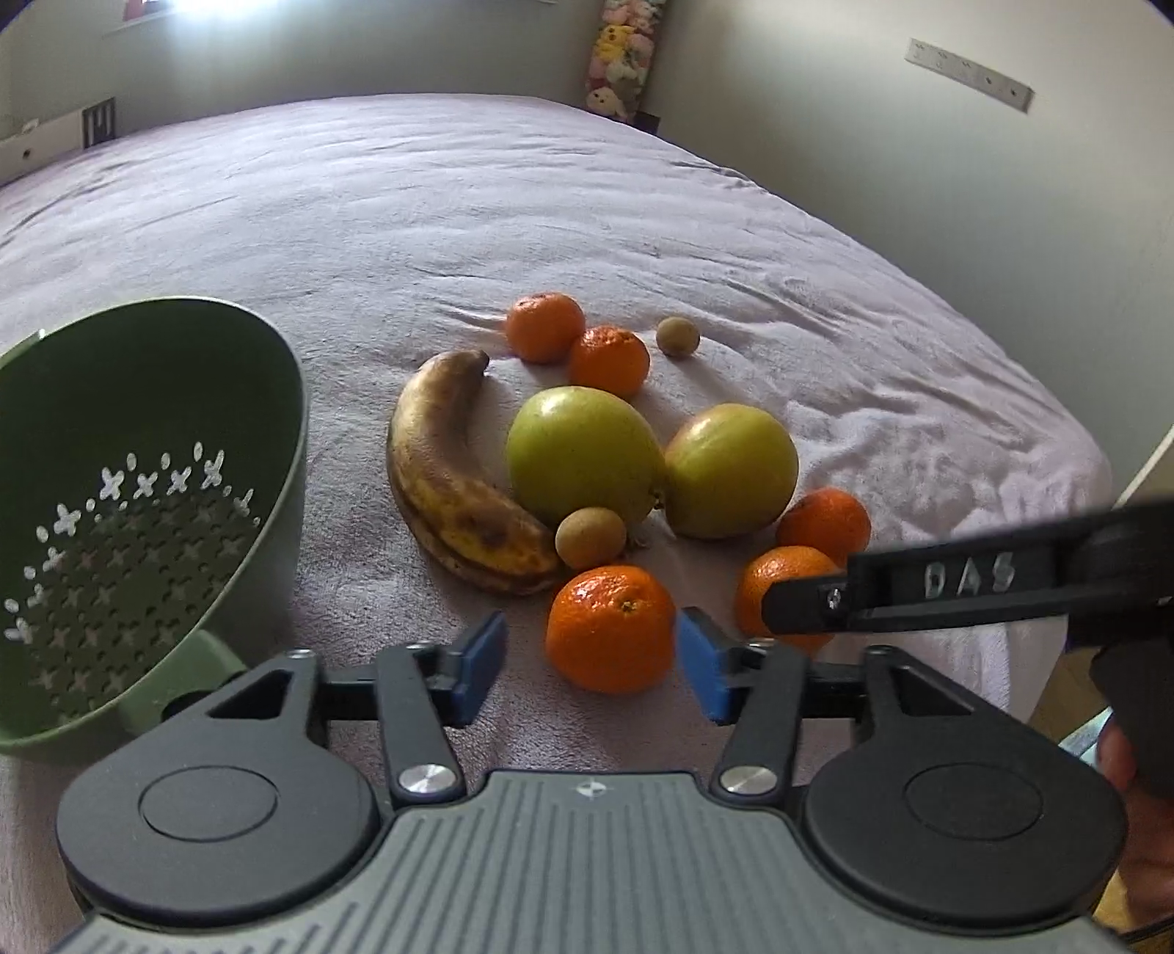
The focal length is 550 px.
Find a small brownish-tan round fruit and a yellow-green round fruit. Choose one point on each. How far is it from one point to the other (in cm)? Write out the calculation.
Small brownish-tan round fruit: pixel (593, 534), depth ≈ 20.1 cm
Yellow-green round fruit: pixel (731, 461), depth ≈ 23.0 cm
Gap in the image plane ≈ 6.6 cm
Depth gap = 23.0 - 20.1 = 2.9 cm
Distance = √(gap in the image plane² + depth gap²) = √(6.6² + 2.9²) = 7.2 cm
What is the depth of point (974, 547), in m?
0.088
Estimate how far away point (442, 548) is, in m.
0.203
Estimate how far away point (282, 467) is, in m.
0.184
